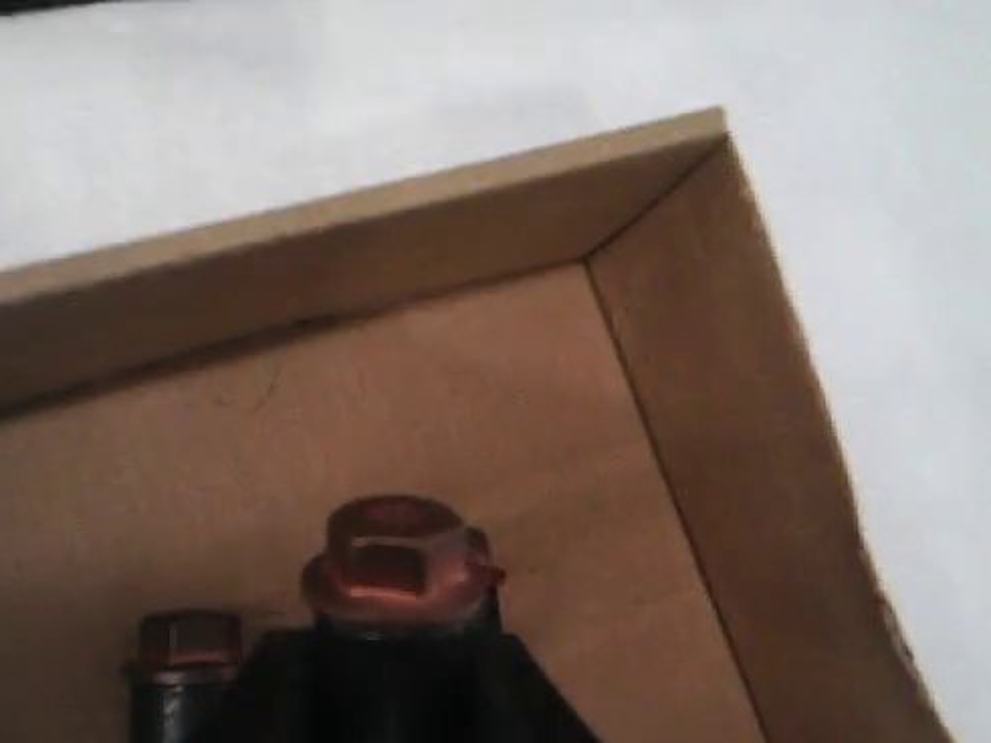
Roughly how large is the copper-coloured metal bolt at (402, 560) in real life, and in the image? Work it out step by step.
Physical size ≈ 1.9 cm
Edge pixels: (313, 560), (491, 560)
Size in the image = 491 - 313 = 178 px
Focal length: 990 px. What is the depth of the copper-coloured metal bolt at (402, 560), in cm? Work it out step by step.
Distance from the camera = focal length × physical size / size in the image = 990 × 1.9 / 178 = 10.6 cm
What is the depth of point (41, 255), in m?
0.18
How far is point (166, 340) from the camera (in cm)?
16.9
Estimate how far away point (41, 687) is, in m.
0.16
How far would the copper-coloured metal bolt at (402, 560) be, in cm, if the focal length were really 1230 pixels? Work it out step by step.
Distance from the camera = focal length × physical size / size in the image = 1230 × 1.9 / 178 = 13.1 cm
